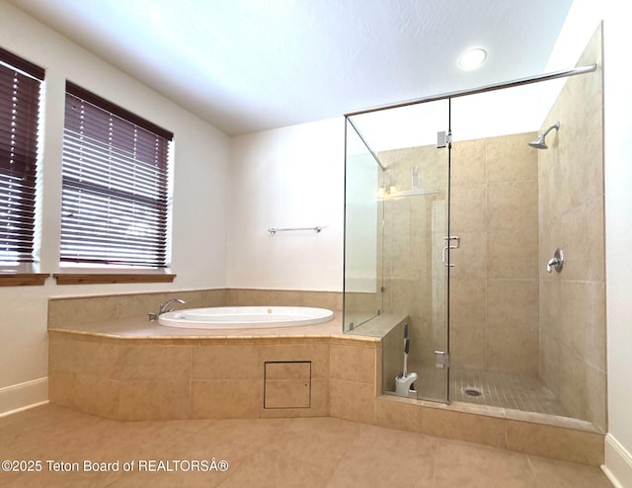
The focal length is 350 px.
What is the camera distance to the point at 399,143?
8.85 ft

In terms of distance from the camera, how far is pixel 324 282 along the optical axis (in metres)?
3.39

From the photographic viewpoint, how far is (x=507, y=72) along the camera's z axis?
2604 mm

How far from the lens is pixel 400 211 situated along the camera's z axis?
274 centimetres

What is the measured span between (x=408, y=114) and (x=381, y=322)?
4.59ft

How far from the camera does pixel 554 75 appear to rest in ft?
6.03

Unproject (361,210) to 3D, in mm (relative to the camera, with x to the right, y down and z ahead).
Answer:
(350, -252, 2643)

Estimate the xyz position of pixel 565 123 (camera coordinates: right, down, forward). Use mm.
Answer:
(1535, -739, 2137)

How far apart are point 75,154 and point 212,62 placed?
1152 millimetres

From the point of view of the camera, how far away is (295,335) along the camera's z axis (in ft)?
6.78

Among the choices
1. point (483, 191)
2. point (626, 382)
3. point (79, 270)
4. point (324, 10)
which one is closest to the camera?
point (626, 382)

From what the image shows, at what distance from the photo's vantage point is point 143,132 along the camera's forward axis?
9.54 ft

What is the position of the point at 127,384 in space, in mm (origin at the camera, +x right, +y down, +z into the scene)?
(-1063, 795, 1961)

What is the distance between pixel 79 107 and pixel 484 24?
2.71 metres

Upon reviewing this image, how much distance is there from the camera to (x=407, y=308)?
247 cm

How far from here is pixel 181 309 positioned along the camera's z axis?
3102 mm

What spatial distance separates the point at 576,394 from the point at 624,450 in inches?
21.2

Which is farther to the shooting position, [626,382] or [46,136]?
[46,136]

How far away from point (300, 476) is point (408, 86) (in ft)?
9.02

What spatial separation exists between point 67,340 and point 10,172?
1.06 meters

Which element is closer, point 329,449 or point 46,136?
point 329,449

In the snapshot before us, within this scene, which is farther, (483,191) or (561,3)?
(483,191)

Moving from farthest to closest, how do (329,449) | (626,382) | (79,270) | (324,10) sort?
(79,270), (324,10), (329,449), (626,382)
